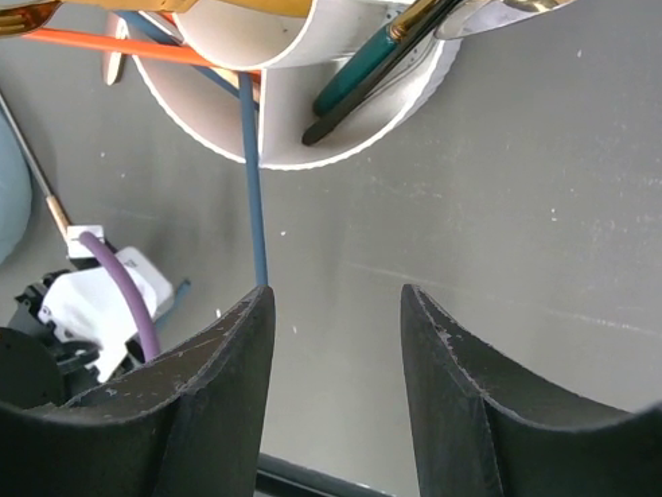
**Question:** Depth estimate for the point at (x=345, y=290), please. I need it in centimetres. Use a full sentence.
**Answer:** The point at (x=345, y=290) sits 35.3 centimetres from the camera.

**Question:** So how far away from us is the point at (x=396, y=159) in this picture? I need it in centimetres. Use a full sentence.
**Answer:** In camera coordinates, the point at (x=396, y=159) has a depth of 31.0 centimetres.

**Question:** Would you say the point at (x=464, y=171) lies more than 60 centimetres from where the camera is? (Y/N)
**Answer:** N

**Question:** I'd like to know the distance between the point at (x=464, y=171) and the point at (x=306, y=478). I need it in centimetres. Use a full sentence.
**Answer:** The distance from the point at (x=464, y=171) to the point at (x=306, y=478) is 28.1 centimetres.

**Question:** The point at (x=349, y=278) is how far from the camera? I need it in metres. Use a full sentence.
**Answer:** Seen from the camera, the point at (x=349, y=278) lies at a depth of 0.349 metres.

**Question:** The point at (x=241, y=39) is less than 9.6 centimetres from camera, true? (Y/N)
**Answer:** N

